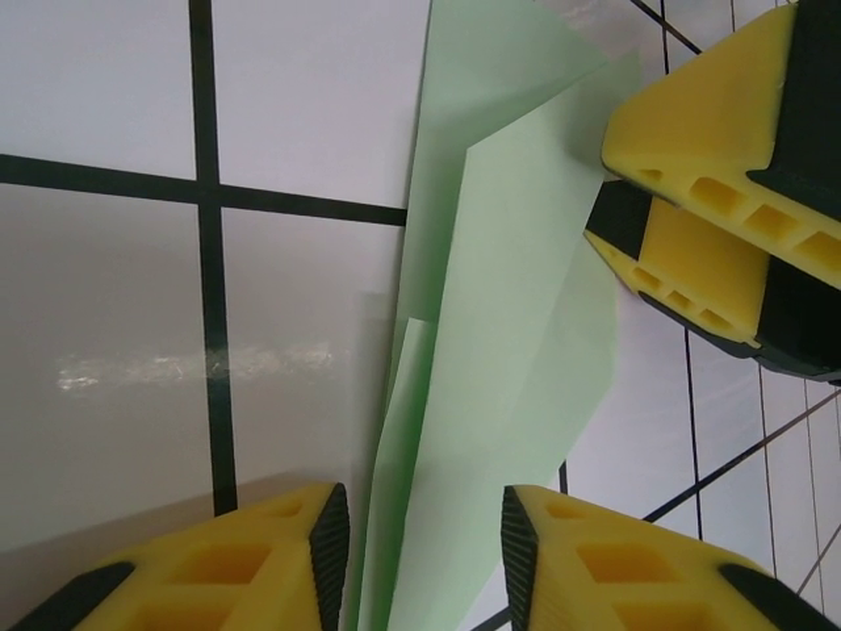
Prompt: Along the gripper's pointing direction, would the part-folded green paper sheet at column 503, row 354 lie beyond a 0.06 m advance?
Response: no

Prompt: Is the pointing axis of your fingers within 0.04 m of the part-folded green paper sheet?
Response: yes

